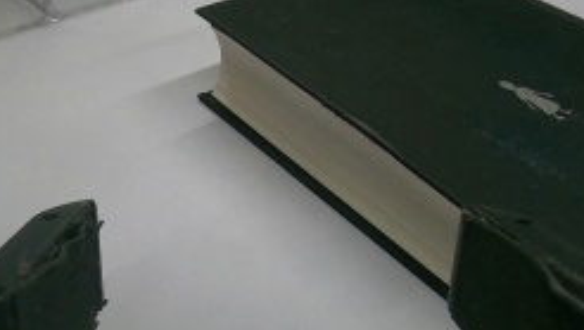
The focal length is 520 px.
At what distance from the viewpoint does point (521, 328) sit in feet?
0.271

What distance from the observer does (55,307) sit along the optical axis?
7.2cm

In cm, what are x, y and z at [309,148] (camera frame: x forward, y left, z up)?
(23.1, -0.7, 0.7)

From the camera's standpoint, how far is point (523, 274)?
0.271ft

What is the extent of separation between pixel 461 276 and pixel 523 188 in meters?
0.107

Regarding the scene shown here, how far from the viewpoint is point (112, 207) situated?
199 mm

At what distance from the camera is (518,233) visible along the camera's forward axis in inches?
3.45

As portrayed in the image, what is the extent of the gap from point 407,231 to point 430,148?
3.3 centimetres

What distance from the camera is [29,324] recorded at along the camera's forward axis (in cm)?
6.4

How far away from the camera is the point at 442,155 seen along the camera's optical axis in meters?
0.199

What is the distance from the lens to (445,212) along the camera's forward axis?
0.619ft

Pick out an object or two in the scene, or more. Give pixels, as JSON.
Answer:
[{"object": "book", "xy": [480, 62]}]

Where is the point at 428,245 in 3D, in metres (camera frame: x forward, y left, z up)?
(0.200, -0.051, -0.031)
